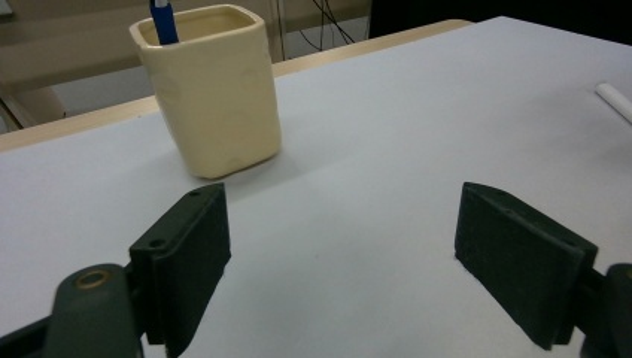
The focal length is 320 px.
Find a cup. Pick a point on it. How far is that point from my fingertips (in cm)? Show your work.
Where the fingertips would meet: pixel (343, 200), depth ≈ 11.4 cm
Cup: pixel (212, 93), depth ≈ 21.7 cm
Ahead = object depth - fingertip depth = 21.7 - 11.4 = 10.3 cm
Right of the fingertips ≈ -7.9 cm
Down from the fingertips ≈ -6.5 cm
Straight-line distance = sqrt(ahead^2 + right^2 + down^2) = sqrt(10.3^2 + (-7.9)^2 + (-6.5)^2) = 14.5 cm
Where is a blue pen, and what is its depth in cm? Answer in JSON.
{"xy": [163, 21], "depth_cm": 18.8}
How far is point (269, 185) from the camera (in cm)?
25.9
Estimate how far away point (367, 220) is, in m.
0.226
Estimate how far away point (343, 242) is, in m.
0.212
